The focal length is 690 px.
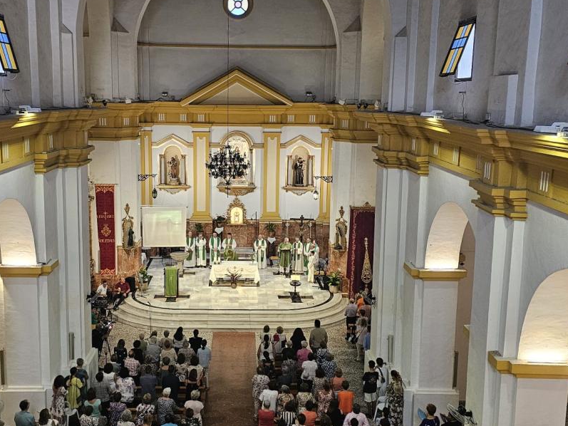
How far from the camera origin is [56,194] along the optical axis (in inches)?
552

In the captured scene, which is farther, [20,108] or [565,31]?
[20,108]

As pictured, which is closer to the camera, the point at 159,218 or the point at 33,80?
the point at 33,80

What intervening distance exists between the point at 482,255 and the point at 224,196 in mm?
17947

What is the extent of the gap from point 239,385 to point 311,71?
553 inches

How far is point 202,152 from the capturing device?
86.9 feet

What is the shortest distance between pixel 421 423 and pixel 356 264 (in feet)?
29.2

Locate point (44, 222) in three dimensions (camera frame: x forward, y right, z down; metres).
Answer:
(13.24, -4.68, 0.19)

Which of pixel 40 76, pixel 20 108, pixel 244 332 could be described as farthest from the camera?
pixel 244 332

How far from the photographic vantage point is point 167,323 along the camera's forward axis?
65.7ft

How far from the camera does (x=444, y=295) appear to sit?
13864 millimetres

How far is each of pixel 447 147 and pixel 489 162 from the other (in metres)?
2.44

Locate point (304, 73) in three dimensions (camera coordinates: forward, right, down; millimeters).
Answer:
(26368, 776, -5368)

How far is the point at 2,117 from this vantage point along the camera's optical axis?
32.1ft

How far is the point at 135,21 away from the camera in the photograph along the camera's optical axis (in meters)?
22.2

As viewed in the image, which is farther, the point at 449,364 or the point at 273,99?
the point at 273,99

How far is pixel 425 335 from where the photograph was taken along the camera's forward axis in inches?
550

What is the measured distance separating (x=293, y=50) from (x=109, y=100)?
300 inches

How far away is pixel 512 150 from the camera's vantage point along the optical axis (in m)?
8.86

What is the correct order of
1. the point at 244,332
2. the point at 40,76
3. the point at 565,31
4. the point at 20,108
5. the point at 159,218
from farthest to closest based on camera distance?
the point at 159,218 → the point at 244,332 → the point at 40,76 → the point at 20,108 → the point at 565,31

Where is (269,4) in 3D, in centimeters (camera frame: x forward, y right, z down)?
(2569, -54, -782)

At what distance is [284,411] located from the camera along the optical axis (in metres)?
12.2

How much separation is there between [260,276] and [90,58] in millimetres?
9278
